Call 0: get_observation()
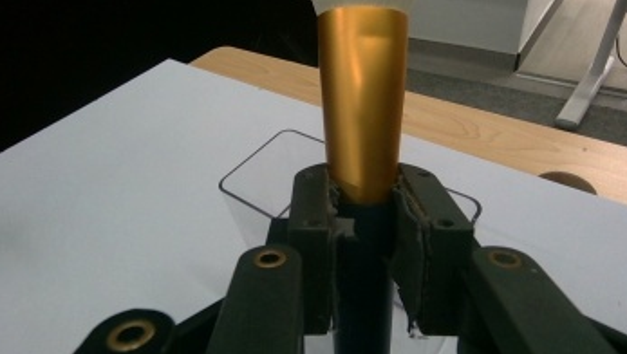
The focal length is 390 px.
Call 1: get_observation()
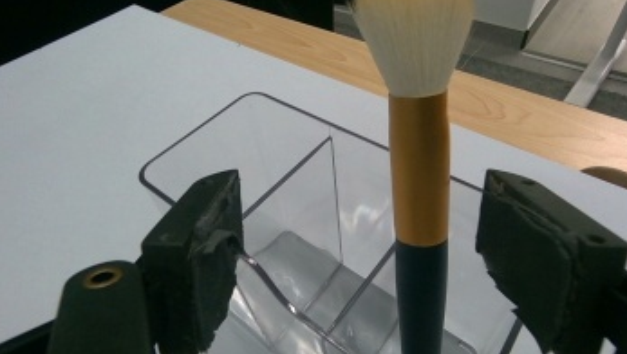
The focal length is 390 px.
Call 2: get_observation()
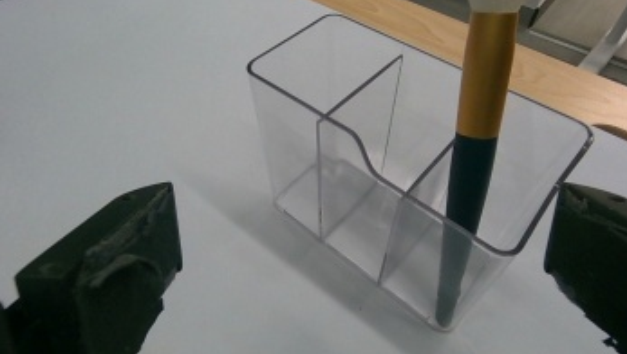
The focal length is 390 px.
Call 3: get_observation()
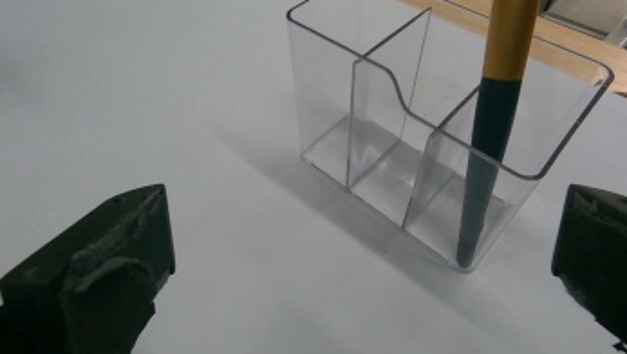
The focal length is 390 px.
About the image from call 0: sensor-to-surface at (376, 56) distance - 3 in.
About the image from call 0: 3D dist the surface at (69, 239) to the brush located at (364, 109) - 14 in.
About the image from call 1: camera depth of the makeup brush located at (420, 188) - 4 in.
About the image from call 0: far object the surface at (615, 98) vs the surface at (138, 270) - The surface at (615, 98).
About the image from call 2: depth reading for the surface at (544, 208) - 5 in.
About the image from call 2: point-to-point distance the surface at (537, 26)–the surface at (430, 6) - 17 in.
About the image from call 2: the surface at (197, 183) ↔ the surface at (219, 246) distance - 2 in.
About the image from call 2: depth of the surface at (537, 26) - 59 in.
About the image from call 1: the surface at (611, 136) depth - 12 in.
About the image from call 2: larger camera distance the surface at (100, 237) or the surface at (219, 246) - The surface at (219, 246).
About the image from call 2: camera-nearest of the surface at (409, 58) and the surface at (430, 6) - The surface at (409, 58).
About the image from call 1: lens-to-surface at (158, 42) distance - 17 in.
